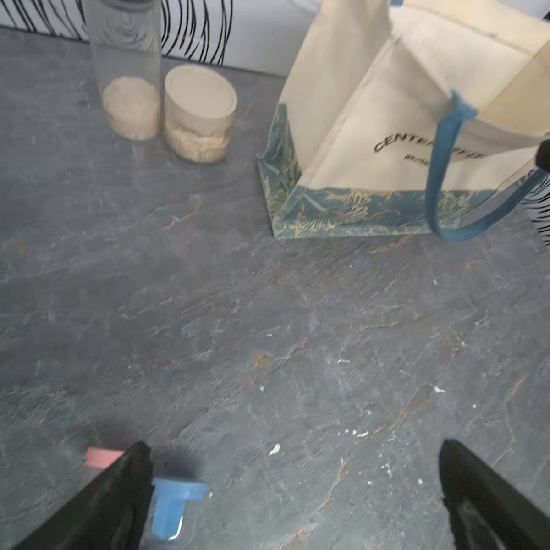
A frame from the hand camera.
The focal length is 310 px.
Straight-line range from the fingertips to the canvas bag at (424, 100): twenty-six centimetres.
